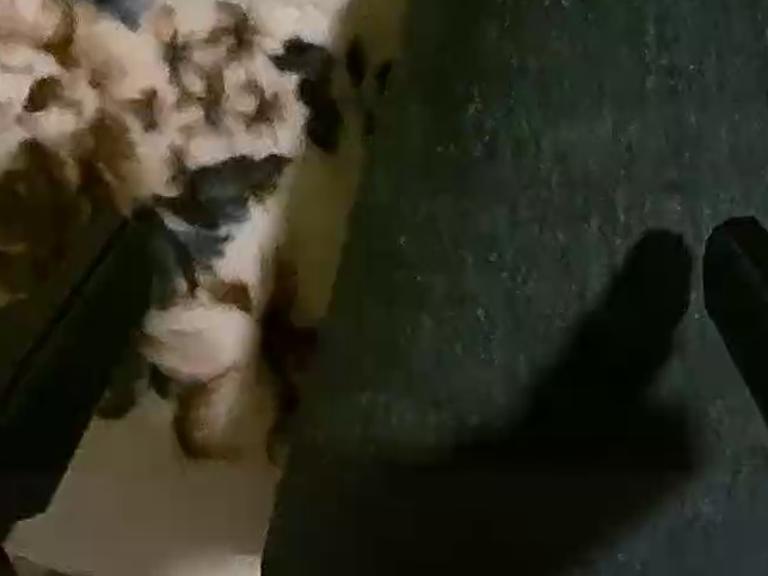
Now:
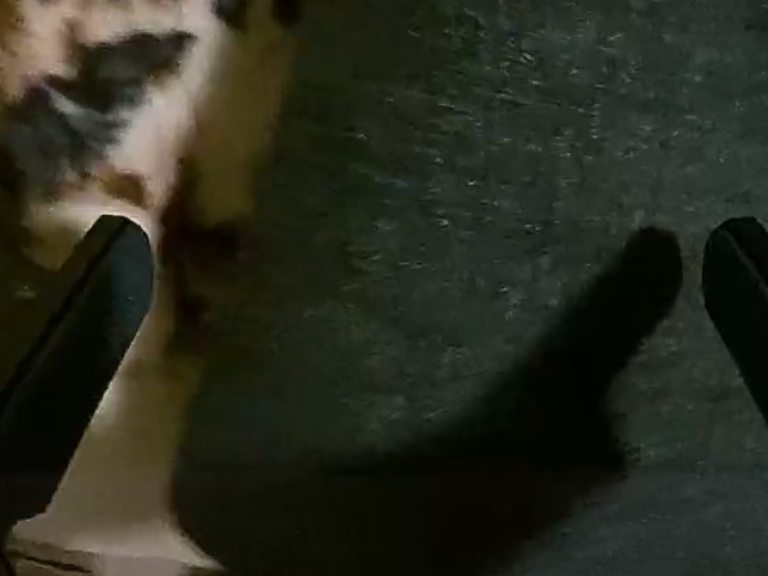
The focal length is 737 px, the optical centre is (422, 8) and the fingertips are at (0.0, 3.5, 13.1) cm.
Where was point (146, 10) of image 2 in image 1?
[244, 135]
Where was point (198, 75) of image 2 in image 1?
[292, 193]
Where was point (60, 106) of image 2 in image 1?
[169, 224]
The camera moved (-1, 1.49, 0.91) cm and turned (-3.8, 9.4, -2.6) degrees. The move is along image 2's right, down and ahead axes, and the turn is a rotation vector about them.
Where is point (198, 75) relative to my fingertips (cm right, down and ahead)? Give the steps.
In image 1: (292, 193)
Lens distortion: small
Without the rotation = (292, 193) rotated by (3.8, -9.4, 2.6) degrees = (158, 140)
Shift in y = 140 - 75 = 65 px
Pixels from centre = 140 - 8 = 132 px
Depth = (focal length × move down - pixels from centre × move ahead) / shift = (737 × 1.49 - 132 × 0.91) / 65 = (1098.13 - 120.12) / 65 = 978.01 / 65 = 15.0 cm
Right of the camera ≈ -4.8 cm
Down from the camera ≈ 1.4 cm
Offset = (right, down, depth) - fingertips = (-4.8, 1.4, 15.0) - (0.0, 3.5, 13.1) = (-4.8, -2.1, 1.9) cm
Between the fingers? no
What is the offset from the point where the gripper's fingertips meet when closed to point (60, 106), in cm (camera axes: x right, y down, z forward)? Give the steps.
In image 1: (169, 224)
Lens distortion: too large to triangulate
Estimated depth ≈ 13.3 cm
Right of the camera ≈ -7.2 cm
Down from the camera ≈ 2.0 cm
Offset = (right, down, depth) - fingertips = (-7.2, 2.0, 13.3) - (0.0, 3.5, 13.1) = (-7.2, -1.5, 0.2) cm
Between the fingers? no
